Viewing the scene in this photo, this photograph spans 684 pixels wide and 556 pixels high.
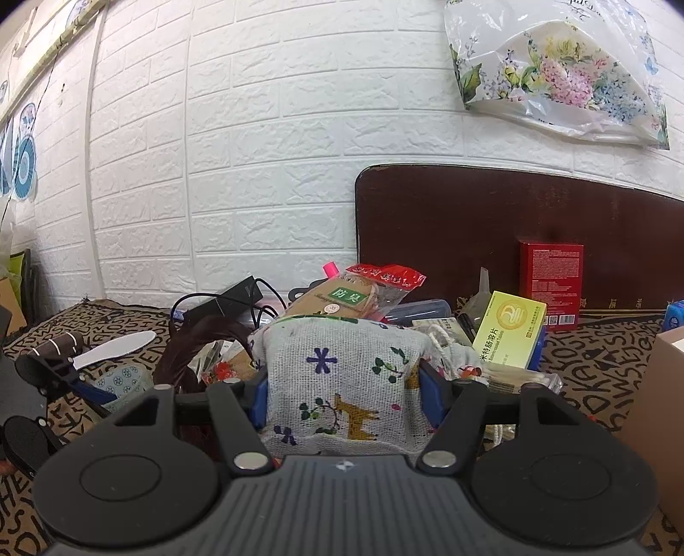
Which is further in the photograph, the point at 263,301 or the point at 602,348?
the point at 263,301

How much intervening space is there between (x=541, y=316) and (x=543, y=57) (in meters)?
0.33

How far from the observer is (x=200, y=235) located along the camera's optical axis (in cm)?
45.7

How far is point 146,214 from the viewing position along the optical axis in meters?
0.46

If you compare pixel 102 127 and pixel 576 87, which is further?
pixel 102 127

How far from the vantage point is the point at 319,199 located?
41.5 centimetres

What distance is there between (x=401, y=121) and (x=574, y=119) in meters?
0.24

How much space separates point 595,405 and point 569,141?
34.7 cm

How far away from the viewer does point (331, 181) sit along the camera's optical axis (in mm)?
406

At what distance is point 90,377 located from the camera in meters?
0.28

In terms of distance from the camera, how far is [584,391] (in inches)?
9.18

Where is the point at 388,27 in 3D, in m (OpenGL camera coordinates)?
(0.059, 0.365, -0.322)

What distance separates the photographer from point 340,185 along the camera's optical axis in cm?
40.6

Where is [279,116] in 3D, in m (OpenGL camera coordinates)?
(-0.092, 0.244, -0.386)

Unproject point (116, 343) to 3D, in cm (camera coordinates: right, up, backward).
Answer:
(-33.0, -7.4, -36.6)

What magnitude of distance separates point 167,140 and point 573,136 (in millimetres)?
608

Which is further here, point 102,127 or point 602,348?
point 102,127

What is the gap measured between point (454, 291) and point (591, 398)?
227mm

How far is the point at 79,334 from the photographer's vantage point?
344mm

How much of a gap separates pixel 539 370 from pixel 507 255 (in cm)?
16.1

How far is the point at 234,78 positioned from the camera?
37.4 centimetres
